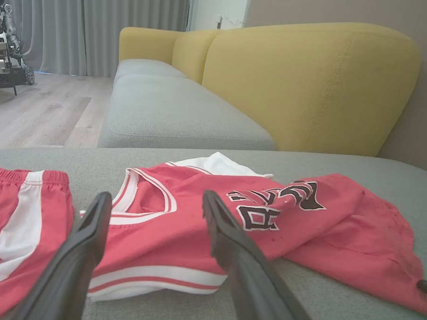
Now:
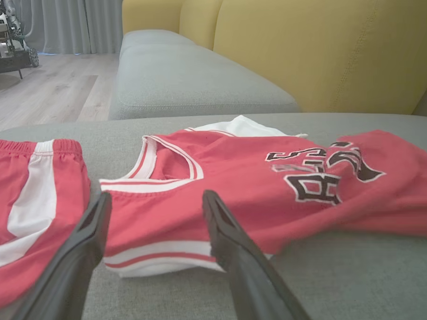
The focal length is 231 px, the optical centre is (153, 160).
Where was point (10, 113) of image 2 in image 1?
[1, 129]
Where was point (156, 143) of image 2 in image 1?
[138, 176]
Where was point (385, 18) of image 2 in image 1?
[350, 71]
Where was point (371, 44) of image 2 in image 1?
[338, 92]
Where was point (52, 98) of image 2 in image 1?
[45, 117]
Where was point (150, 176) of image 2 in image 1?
[129, 208]
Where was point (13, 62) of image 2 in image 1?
[9, 78]
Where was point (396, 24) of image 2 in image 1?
[360, 77]
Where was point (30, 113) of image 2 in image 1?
[21, 130]
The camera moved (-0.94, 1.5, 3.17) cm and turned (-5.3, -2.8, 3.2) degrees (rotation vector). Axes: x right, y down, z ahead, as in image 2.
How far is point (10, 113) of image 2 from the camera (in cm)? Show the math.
Same point in image 1: (1, 129)
Lens distortion: small
With the camera's turn undone = (1, 129) rotated by (5.3, 2.8, -3.2) degrees = (13, 116)
Disparity in x = 13 - 10 = 3 px, too small to triangulate
Depth ≈ 136.1 cm
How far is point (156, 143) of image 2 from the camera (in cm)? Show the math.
Same point in image 1: (138, 176)
Lens distortion: small
With the camera's turn undone = (138, 176) rotated by (5.3, 2.8, -3.2) degrees = (150, 155)
Disparity in y = 155 - 143 = 12 px
Pixels from centre = 155 - 160 = -5 px
Depth = (focal length · move down - pixels from centre · move ahead) / disparity = (231 · 1.5 - (-5) · 3.17) / 12 = (346.5 - (-15.85)) / 12 = 362.35 / 12 = 30.2 cm
